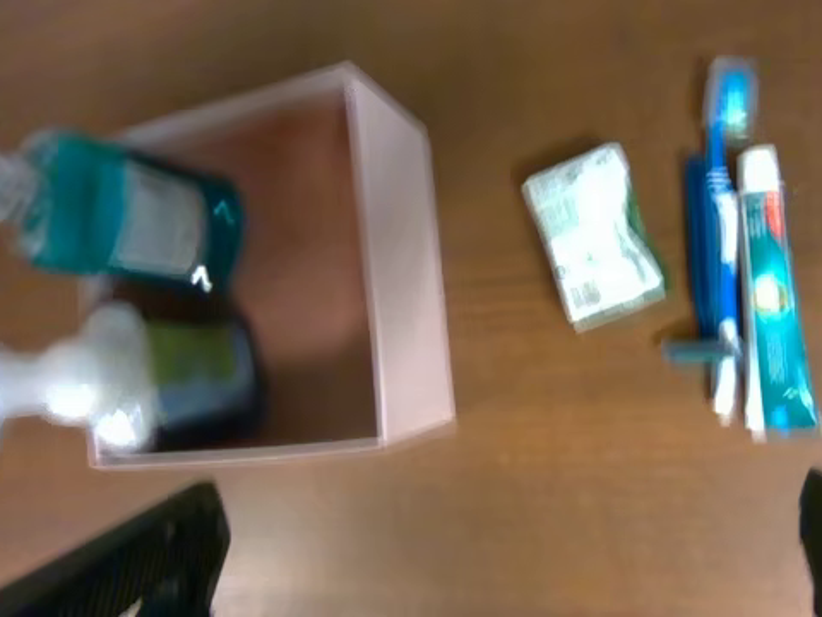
**Question:** Is the toothpaste tube @ [780, 405] closer to the image's right edge than to its left edge?
A) yes
B) no
**Answer:** A

**Question:** Suppose the toothpaste tube @ [780, 405] is centered in the frame; which way should the camera turn to center the bottle @ [113, 213] instead, left or right?
A) right
B) left
**Answer:** B

**Question:** Camera's view: is leftward or rightward the way to push the toothbrush @ [730, 88] so it ends up touching the bottle @ [113, 213]?
A) leftward
B) rightward
**Answer:** A

**Question:** Rotate this image 180 degrees: would the bottle @ [113, 213] then appear higher than the toothbrush @ [730, 88]?
A) no
B) yes
**Answer:** B

